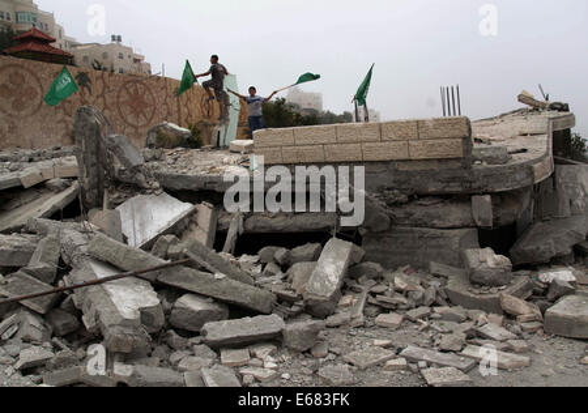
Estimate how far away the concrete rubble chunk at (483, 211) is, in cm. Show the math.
Endpoints: (481, 194), (483, 227)
Actual span ≈ 38.0 cm
Apparent span = sqrt((483 - 481)^2 + (227 - 194)^2) = 33 px
Focal length ≈ 480 px
Depth = focal length * actual span / apparent span = 480 * 38.0 / 33 = 552.7 cm
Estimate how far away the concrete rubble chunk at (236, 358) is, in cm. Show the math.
Endpoints: (219, 357), (250, 356)
Actual span ≈ 23.6 cm
Apparent span = sqrt((250 - 219)^2 + (357 - 356)^2) = 31 px
Depth = focal length * actual span / apparent span = 480 * 23.6 / 31 = 365.4 cm
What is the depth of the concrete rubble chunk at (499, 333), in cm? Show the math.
Endpoints: (477, 327), (516, 337)
Actual span ≈ 35.2 cm
Apparent span = sqrt((516 - 477)^2 + (337 - 327)^2) = 40 px
Depth = focal length * actual span / apparent span = 480 * 35.2 / 40 = 422.4 cm
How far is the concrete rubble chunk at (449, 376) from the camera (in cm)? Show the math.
Endpoints: (422, 377), (469, 376)
Actual span ≈ 33.6 cm
Apparent span = sqrt((469 - 422)^2 + (377 - 376)^2) = 47 px
Depth = focal length * actual span / apparent span = 480 * 33.6 / 47 = 343.1 cm
